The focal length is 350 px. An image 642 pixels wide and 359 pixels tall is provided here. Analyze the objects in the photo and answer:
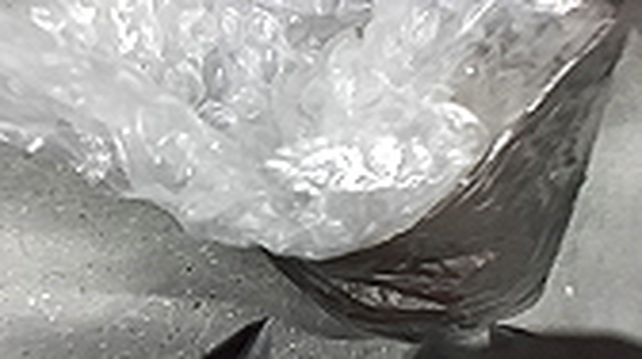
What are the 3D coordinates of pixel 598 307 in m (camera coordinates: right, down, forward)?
(0.623, 0.288, 0.778)

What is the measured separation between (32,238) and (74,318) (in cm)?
7.1

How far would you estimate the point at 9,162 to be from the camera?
247mm

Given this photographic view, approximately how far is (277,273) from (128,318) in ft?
0.45

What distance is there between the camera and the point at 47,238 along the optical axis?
261 mm

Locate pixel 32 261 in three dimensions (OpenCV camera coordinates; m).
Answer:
(-0.214, 0.061, 0.257)

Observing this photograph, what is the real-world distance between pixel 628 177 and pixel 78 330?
3.483 feet

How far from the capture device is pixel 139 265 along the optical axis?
0.29 metres

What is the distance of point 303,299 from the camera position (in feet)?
1.23

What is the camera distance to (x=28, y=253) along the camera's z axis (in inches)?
10.06

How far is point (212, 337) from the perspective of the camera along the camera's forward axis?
1.069ft

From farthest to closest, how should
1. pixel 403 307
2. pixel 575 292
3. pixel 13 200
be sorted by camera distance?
pixel 575 292 → pixel 13 200 → pixel 403 307

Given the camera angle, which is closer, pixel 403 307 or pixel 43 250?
pixel 403 307

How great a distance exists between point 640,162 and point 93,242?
1107mm

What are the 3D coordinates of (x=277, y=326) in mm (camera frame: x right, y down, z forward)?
(-45, 153, 359)

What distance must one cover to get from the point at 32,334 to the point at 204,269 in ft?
0.42

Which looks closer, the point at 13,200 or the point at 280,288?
the point at 13,200

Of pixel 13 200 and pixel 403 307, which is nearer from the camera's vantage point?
pixel 403 307

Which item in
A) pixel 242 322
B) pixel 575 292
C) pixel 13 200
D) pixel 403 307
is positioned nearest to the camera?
pixel 403 307

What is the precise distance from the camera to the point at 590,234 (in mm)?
730

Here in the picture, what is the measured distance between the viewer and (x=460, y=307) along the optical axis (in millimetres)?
171

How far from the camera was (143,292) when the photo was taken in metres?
0.30

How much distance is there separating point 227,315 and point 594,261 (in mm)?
799
